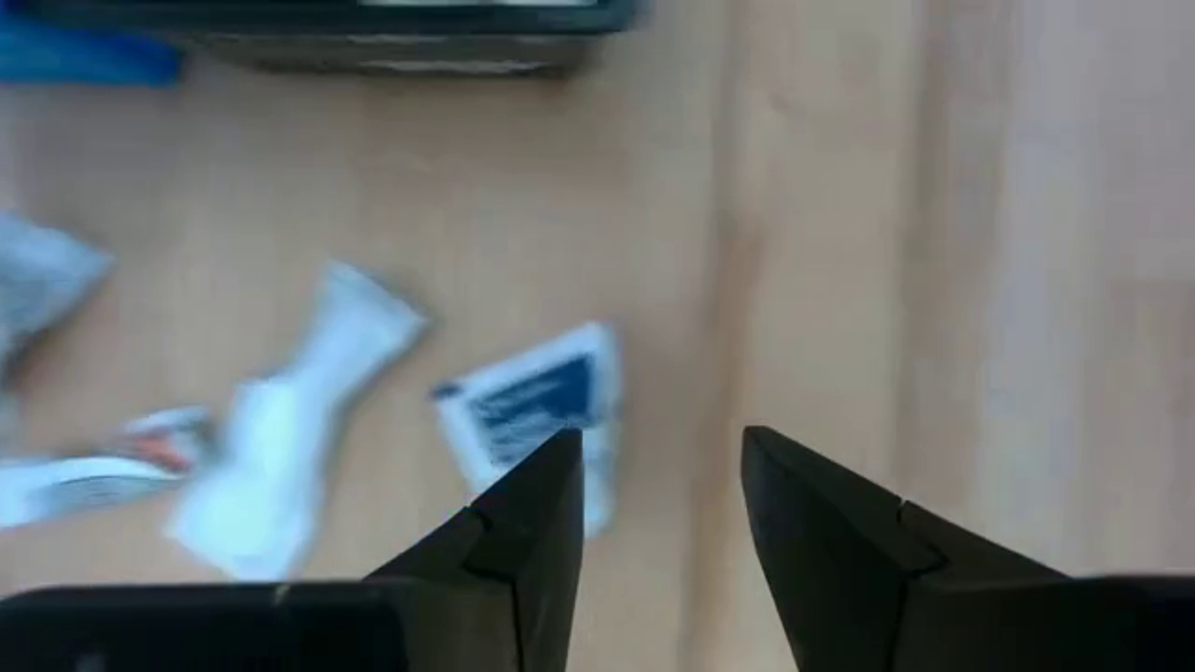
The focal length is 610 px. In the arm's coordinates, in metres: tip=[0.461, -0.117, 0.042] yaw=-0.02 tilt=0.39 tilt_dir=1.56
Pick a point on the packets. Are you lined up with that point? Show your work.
Packets: pixel (533, 404)
Where the gripper would land: (643, 423)
Error right in the picture: about -0.028 m
Error up in the picture: about 0.004 m
Picture right, in the arm's axes = (cos(yaw), sin(yaw)) = (cos(-0.02), sin(-0.02)) = (1.000, -0.020)
Picture up, in the arm's axes = (-sin(yaw), cos(yaw)) = (0.020, 1.000)
Move = error right * picture right + error up * picture up = -0.028 * (1.000, -0.020) + 0.004 * (0.020, 1.000) = (-0.028, 0.005) m
Goal = tip + move = (0.461, -0.117) + (-0.028, 0.005) = (0.433, -0.112) m
Length of the move = sqrt((-0.028)^2 + 0.005^2) = 0.028 m
Lined up (within 0.02 m)? 0.028 >= 0.02, so no
